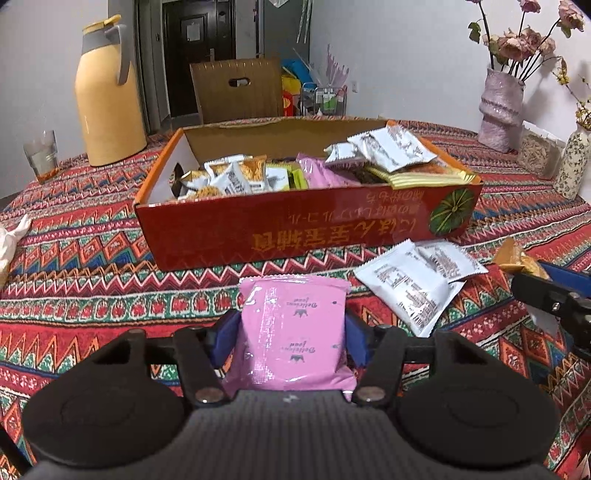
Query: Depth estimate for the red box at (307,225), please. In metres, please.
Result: 0.221 metres
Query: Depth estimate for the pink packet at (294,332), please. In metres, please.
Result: 0.131 metres
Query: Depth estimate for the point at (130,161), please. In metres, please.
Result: 0.453 metres
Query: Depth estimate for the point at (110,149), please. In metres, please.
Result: 0.440 metres
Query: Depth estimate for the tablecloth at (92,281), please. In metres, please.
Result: 0.213 metres
